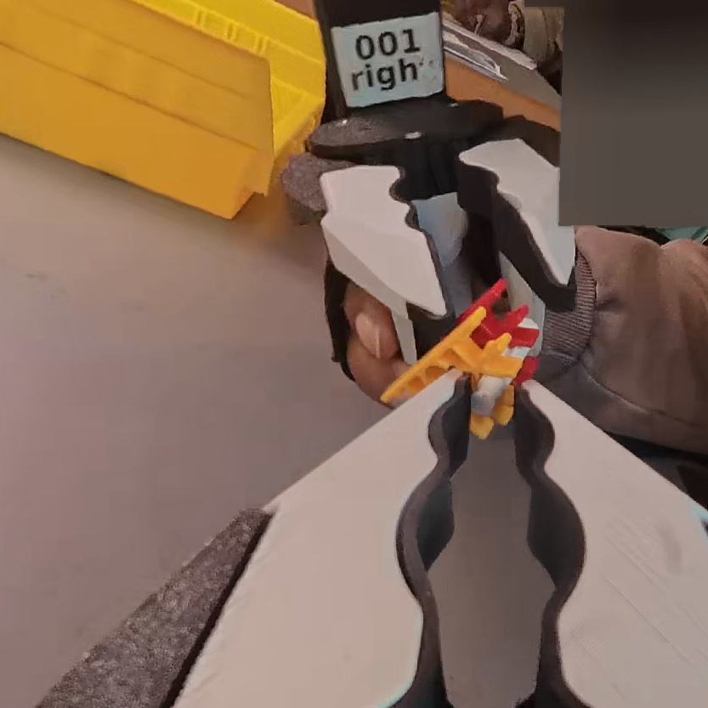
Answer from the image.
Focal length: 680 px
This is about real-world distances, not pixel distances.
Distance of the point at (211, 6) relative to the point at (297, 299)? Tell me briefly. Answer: The point at (297, 299) and the point at (211, 6) are 0.312m apart.
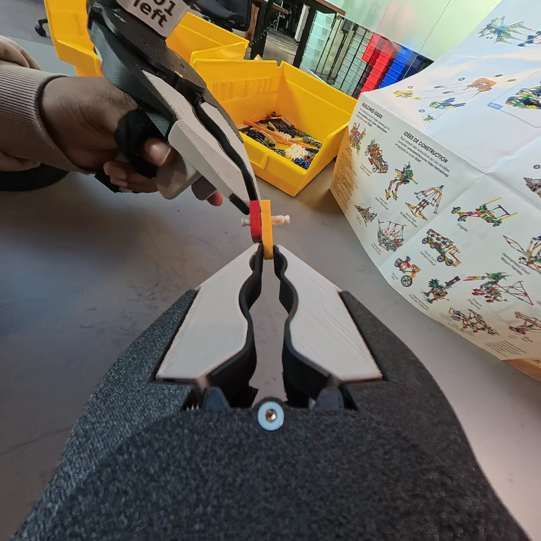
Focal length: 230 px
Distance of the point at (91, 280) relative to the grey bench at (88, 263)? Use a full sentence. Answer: The grey bench at (88, 263) and the point at (91, 280) are 0.019m apart.
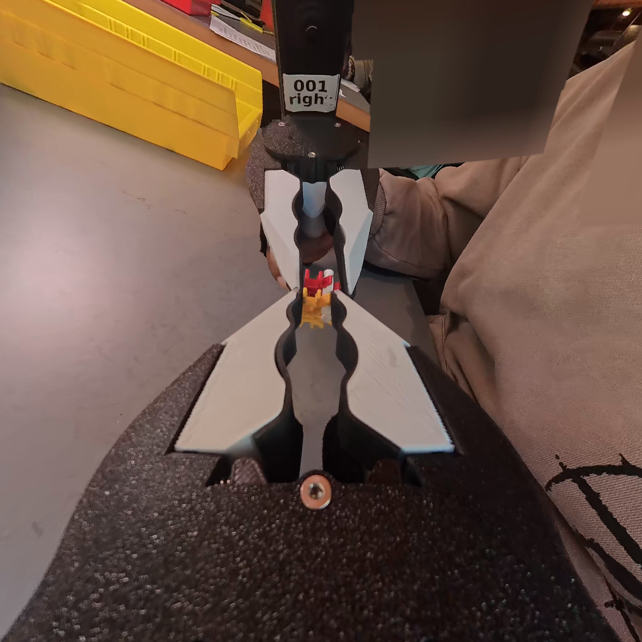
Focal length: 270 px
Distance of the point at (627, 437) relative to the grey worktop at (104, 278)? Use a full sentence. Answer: The grey worktop at (104, 278) and the point at (627, 437) are 0.355m apart.
